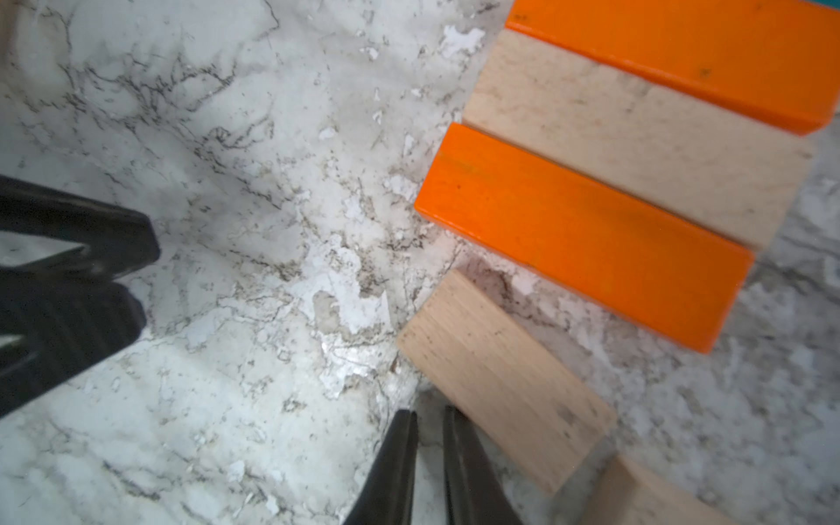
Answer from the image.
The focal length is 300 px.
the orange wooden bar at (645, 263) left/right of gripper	right
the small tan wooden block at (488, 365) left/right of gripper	right
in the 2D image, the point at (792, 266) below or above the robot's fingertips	above
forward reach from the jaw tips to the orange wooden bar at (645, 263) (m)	0.009
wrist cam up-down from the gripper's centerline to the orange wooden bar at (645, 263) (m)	0.052 up
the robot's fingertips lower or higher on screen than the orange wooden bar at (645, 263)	lower
